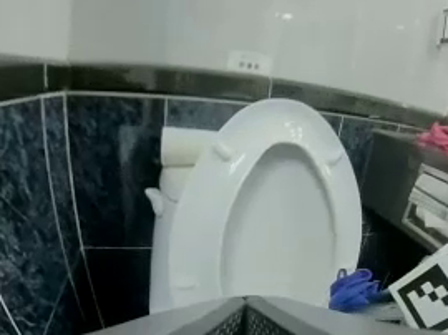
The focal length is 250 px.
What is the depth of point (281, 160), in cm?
41.5
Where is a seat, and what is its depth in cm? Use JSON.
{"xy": [266, 189], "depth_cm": 42.3}
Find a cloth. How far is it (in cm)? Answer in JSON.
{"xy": [355, 286], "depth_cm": 29.8}
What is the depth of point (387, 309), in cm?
22.5
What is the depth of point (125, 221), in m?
0.605
